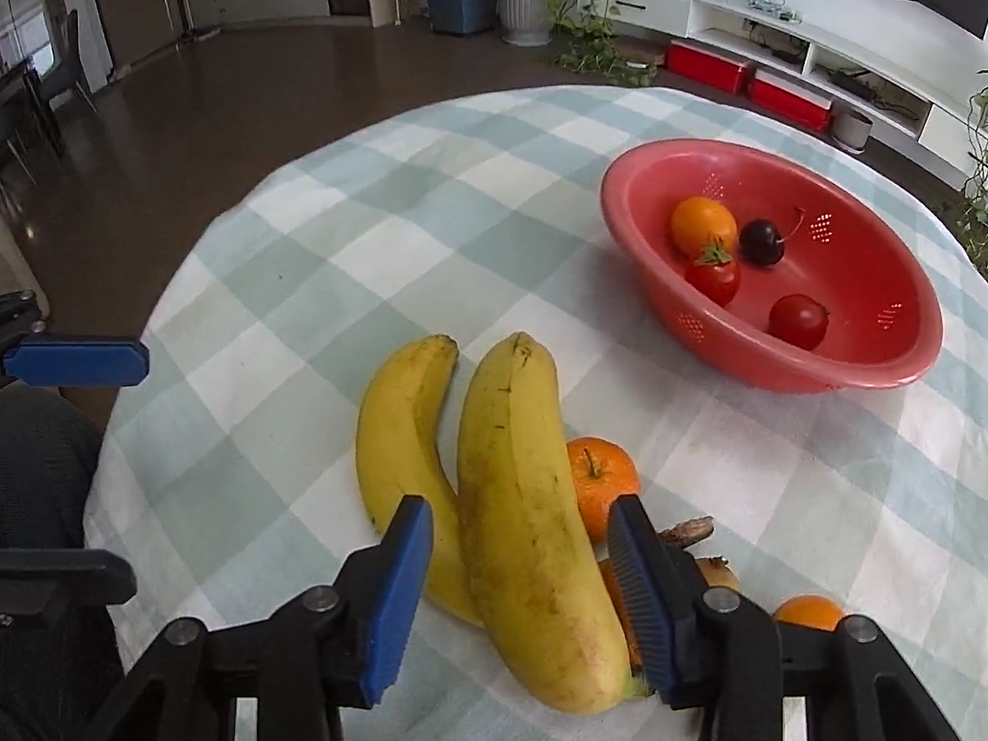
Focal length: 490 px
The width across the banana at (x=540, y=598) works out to 1.3 inches.
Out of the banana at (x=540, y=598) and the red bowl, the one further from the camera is the red bowl.
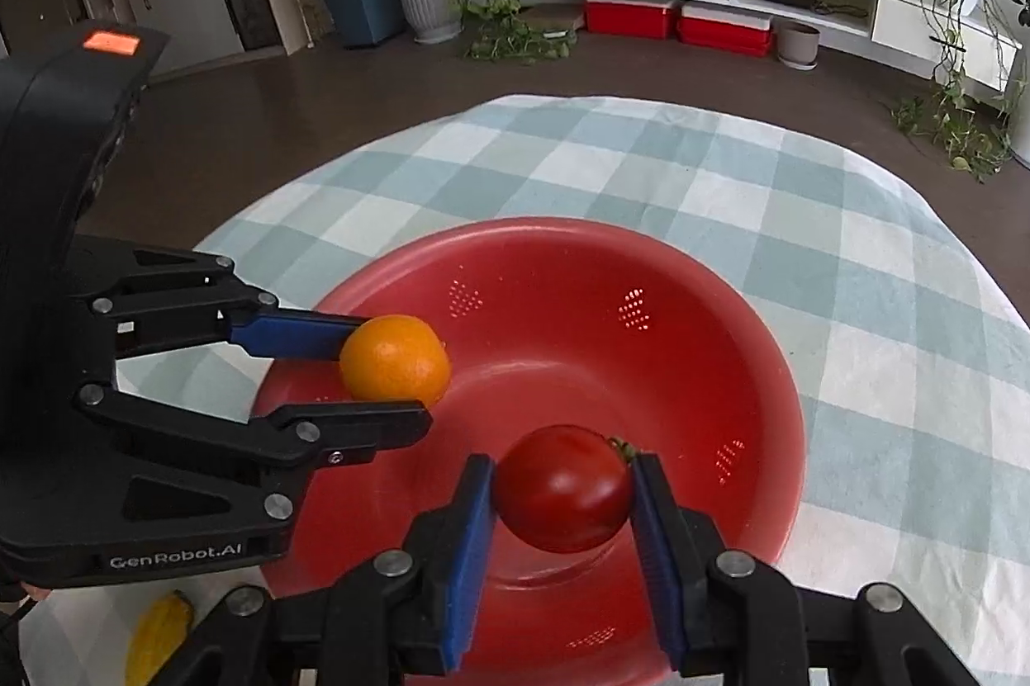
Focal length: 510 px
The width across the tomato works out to 1.2 inches.
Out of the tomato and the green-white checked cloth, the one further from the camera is the green-white checked cloth.
